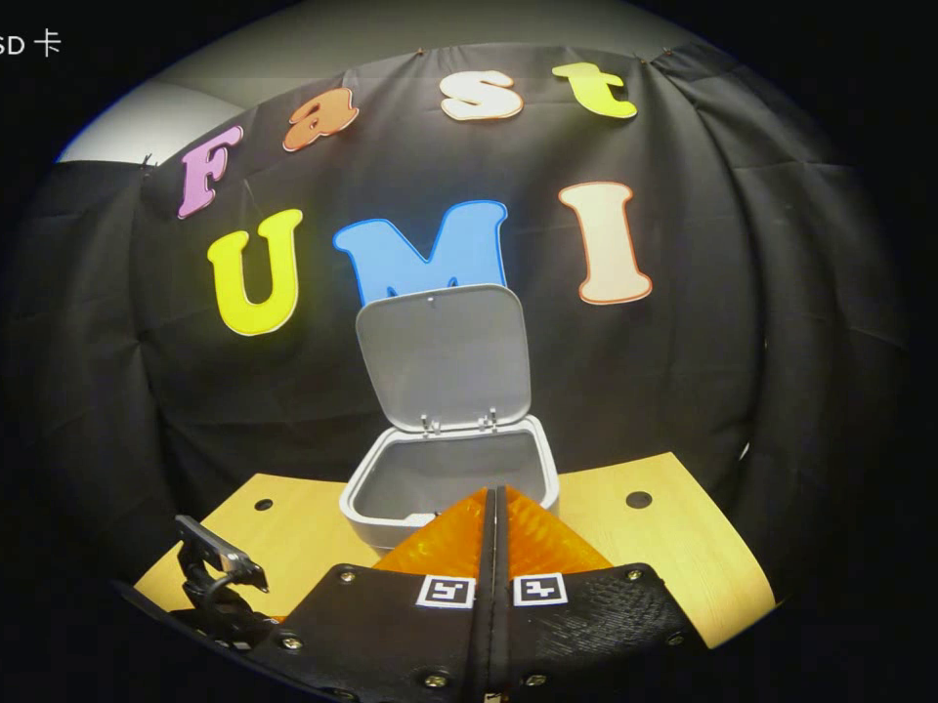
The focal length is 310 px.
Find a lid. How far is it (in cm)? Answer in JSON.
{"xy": [441, 338], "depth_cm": 33.7}
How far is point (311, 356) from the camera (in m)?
0.598
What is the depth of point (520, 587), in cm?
6.0
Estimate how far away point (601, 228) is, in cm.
56.8
